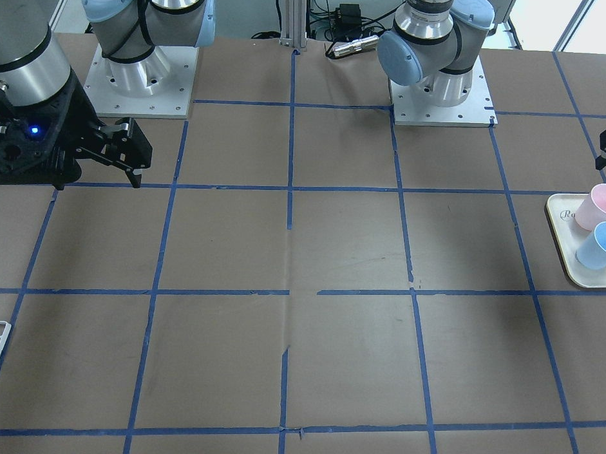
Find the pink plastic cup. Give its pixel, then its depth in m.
(603, 203), 0.934 m
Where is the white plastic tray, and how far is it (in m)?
(563, 209), 0.976 m
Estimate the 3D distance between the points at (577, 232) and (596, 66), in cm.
55.4
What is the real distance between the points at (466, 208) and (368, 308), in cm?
31.9
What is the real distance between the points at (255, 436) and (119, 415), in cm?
22.7
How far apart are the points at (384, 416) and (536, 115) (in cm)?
81.1
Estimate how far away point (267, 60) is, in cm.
116.4
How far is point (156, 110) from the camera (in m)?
1.050
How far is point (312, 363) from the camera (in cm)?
79.1
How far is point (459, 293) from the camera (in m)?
0.866
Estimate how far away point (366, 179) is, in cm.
99.1
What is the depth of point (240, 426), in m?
0.735
